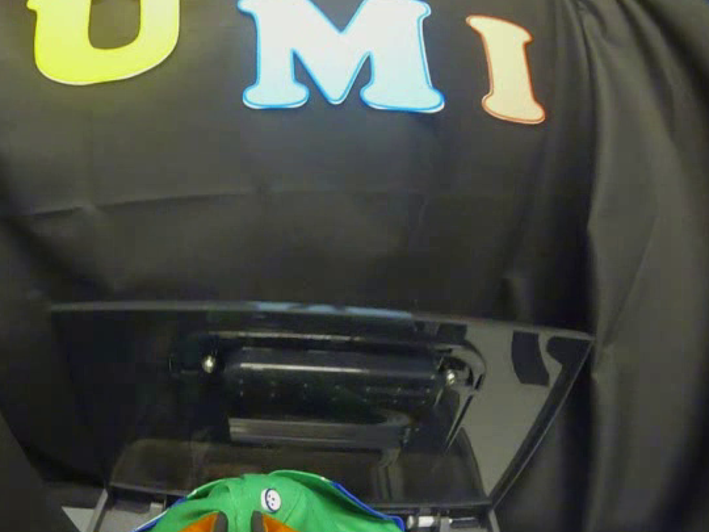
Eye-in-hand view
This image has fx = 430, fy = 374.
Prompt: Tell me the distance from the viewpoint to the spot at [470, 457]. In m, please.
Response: 0.297 m.

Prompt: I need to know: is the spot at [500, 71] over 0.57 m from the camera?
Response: Yep.

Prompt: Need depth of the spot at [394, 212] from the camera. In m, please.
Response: 0.826 m.

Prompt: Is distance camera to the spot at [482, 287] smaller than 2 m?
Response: Yep.

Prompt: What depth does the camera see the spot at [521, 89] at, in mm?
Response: 821 mm.

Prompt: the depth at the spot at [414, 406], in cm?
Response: 27.8 cm.

